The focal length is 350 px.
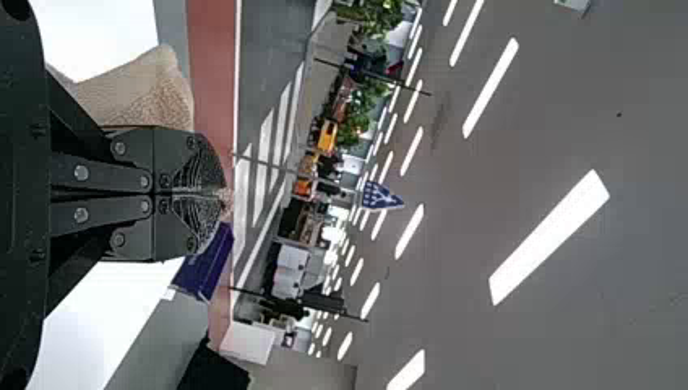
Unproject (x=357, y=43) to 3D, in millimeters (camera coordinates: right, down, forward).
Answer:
(392, -4353, 10147)

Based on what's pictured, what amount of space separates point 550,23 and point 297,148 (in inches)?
245.35

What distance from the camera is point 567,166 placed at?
241.6 cm

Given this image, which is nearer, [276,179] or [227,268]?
[227,268]

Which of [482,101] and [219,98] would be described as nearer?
[219,98]

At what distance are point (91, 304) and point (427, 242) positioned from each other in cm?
470.6

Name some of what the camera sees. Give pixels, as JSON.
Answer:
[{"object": "cloth", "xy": [146, 91]}]

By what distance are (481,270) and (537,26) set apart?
2.450 metres

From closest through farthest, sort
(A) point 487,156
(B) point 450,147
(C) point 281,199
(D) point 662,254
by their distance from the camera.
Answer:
(D) point 662,254
(A) point 487,156
(B) point 450,147
(C) point 281,199

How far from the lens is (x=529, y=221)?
269.4 centimetres

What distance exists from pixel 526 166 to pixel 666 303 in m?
1.605

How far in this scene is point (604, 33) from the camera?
2.400 m

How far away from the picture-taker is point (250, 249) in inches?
259.80

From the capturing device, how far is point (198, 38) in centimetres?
255.5

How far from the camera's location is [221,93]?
3250 millimetres

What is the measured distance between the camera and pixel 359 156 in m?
12.471

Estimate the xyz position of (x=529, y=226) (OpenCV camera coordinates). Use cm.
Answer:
(142.0, 25.4, 267.7)

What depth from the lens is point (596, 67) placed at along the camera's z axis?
239.1 cm
